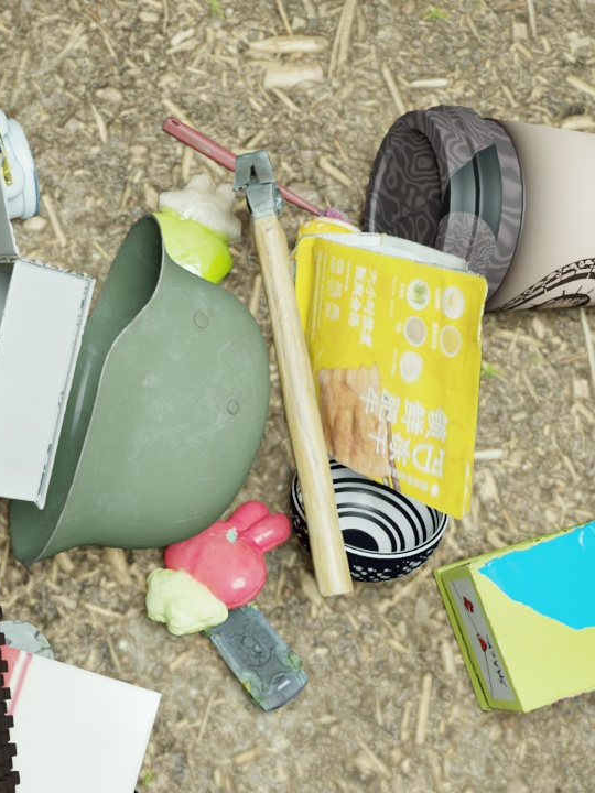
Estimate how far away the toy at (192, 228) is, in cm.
86.6
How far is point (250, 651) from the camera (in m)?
0.77
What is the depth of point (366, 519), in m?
0.76
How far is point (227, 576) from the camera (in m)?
0.76
